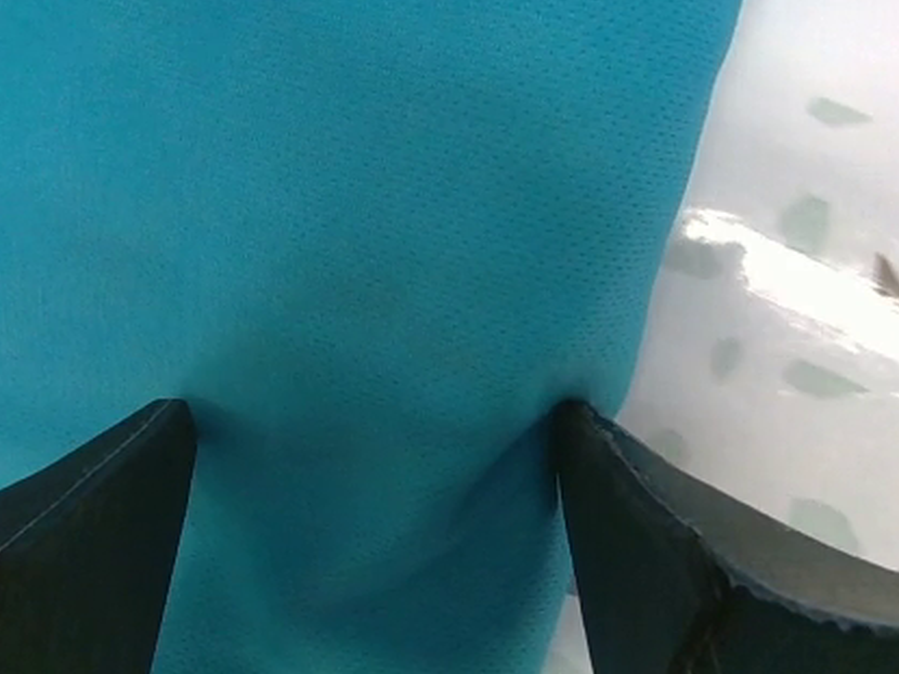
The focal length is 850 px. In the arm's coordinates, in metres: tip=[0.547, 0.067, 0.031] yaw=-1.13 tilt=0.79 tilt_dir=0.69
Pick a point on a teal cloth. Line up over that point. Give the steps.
Teal cloth: pixel (263, 87)
Going straight down, the gripper lands at: (372, 417)
Offset right in the image ~ -0.021 m
Offset up in the image ~ 0.057 m
Image right, in the arm's axes = (cos(yaw), sin(yaw)) = (cos(-1.13), sin(-1.13)) = (0.427, -0.904)
Image up, in the arm's axes = (-sin(yaw), cos(yaw)) = (0.904, 0.427)
Move = offset right * image right + offset up * image up = -0.021 * (0.427, -0.904) + 0.057 * (0.904, 0.427) = (0.043, 0.043) m
Goal = tip + move = (0.547, 0.067) + (0.043, 0.043) = (0.590, 0.110) m
Distance to move = sqrt(0.043**2 + 0.043**2) = 0.061 m
Lined up before moving (within 0.02 m)? 0.061 >= 0.02, so no
